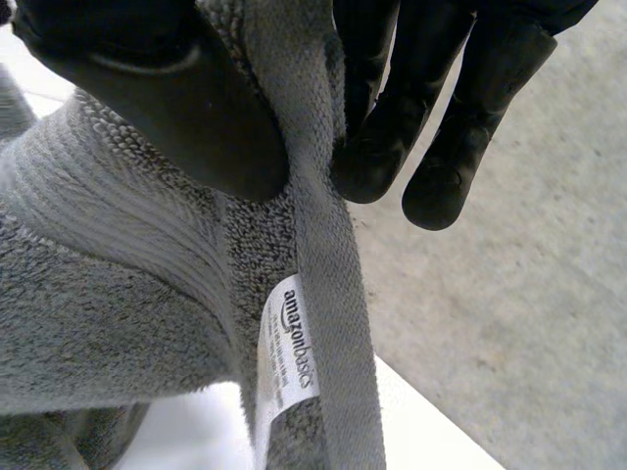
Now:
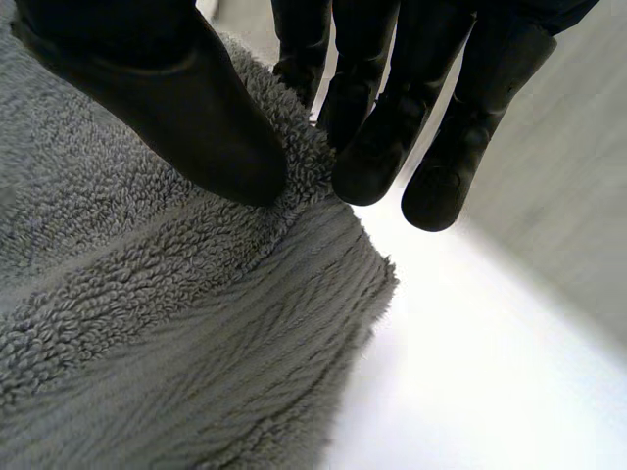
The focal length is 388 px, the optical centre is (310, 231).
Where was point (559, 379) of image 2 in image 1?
[395, 417]
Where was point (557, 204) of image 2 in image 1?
[395, 272]
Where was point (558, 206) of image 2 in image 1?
[396, 274]
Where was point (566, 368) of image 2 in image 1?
[403, 407]
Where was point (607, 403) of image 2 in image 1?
[431, 432]
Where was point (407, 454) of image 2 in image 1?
out of view
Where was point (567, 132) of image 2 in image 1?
[397, 218]
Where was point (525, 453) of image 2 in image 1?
out of view
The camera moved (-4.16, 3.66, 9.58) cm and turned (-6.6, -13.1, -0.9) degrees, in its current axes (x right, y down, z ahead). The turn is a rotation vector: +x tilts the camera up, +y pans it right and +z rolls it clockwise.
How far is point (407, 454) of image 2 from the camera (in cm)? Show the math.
Same point in image 1: out of view, so can't triangulate
Estimated depth ≈ 27.2 cm
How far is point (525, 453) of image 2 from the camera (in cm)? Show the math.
Same point in image 1: out of view, so can't triangulate
Estimated depth ≈ 31.7 cm
